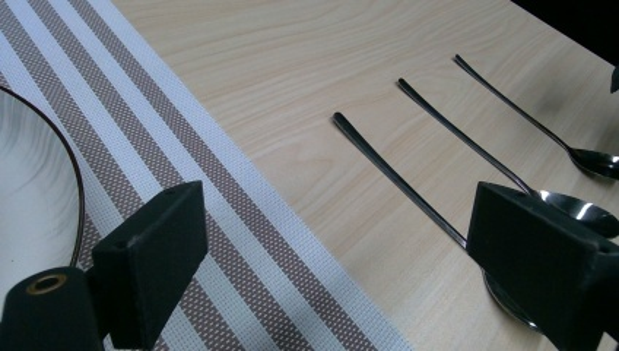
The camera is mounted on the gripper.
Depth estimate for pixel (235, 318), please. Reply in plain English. Relative to the camera, pixel (235, 318) sits at a depth of 5.5 in.
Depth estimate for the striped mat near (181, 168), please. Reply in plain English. Relative to the camera, the striped mat near (181, 168) sits at a depth of 6.9 in.
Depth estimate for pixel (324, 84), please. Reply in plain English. Relative to the camera, pixel (324, 84) sits at a depth of 9.7 in.
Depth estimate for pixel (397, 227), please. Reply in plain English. Relative to the camera, pixel (397, 227) sits at a depth of 7.4 in.
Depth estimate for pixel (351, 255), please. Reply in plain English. Relative to the camera, pixel (351, 255) sits at a depth of 6.7 in.
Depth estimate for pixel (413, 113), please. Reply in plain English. Relative to the camera, pixel (413, 113) sits at a depth of 10.0 in.
